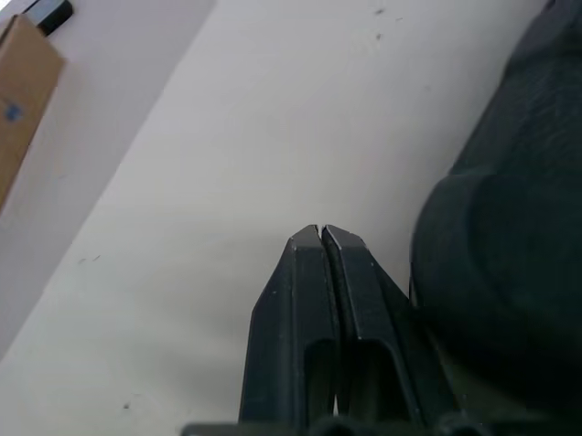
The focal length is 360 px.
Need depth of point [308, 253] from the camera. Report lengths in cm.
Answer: 7.5 centimetres.
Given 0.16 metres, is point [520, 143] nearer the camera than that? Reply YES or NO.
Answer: YES.
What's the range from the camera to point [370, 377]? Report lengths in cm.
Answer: 6.1 centimetres.
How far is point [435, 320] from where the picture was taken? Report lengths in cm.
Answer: 7.0 centimetres.
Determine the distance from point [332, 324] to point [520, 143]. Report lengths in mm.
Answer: 53 millimetres.
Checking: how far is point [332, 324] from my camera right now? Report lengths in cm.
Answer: 6.0 centimetres.
